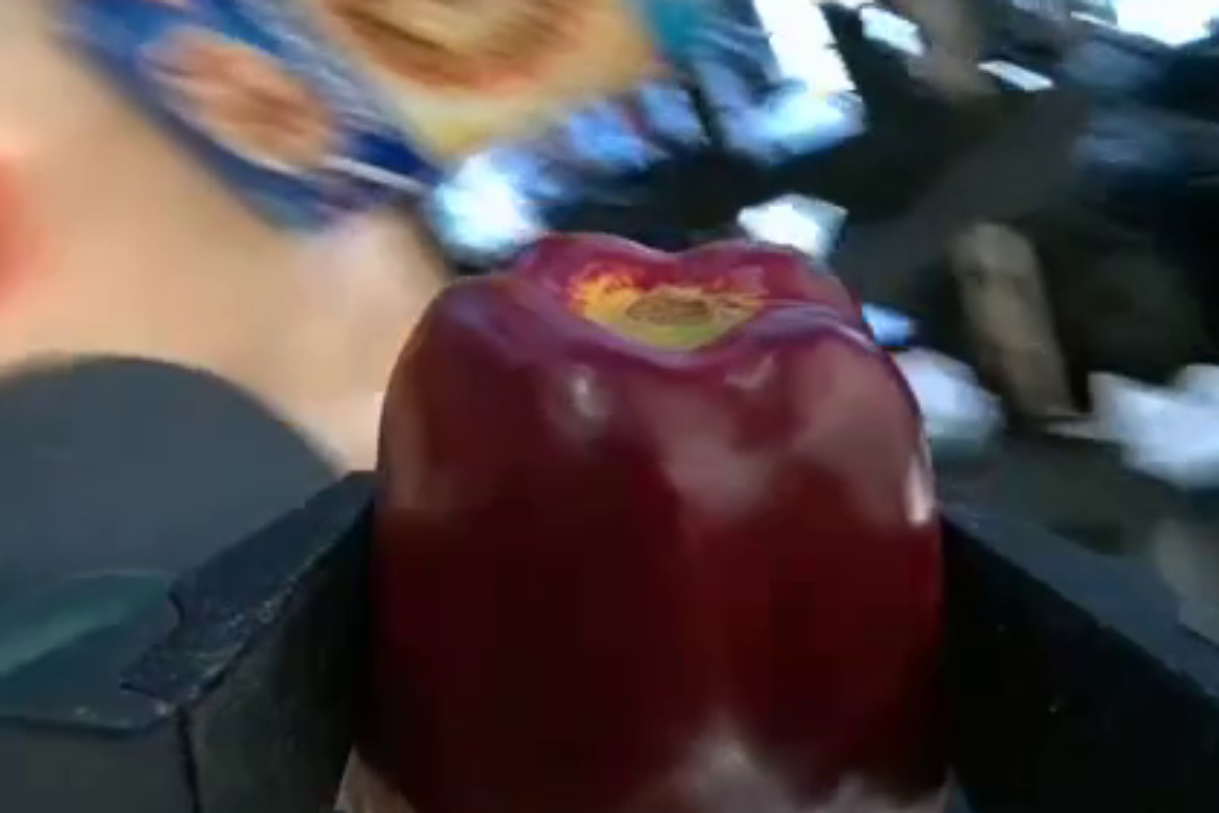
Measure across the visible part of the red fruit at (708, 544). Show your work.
Real span ≈ 5.2 cm
Edge pixels: (378, 544), (938, 544)
Span in the image = 938 - 378 = 560 px
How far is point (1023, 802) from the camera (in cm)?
7.9
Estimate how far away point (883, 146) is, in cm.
24.5
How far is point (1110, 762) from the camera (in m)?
0.07
